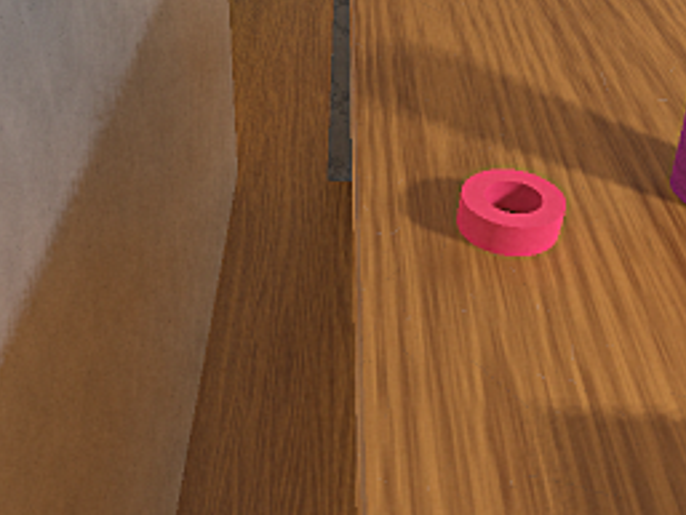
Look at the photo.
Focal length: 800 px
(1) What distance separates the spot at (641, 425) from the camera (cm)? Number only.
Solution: 34.0
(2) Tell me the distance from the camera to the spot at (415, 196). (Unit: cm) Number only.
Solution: 47.3
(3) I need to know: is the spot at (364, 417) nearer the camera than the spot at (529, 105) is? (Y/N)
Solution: Y.
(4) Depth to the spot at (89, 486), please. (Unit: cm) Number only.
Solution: 77.3
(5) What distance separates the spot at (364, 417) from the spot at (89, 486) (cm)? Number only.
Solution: 53.5
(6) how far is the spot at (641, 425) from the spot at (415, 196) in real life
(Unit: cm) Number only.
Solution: 19.2
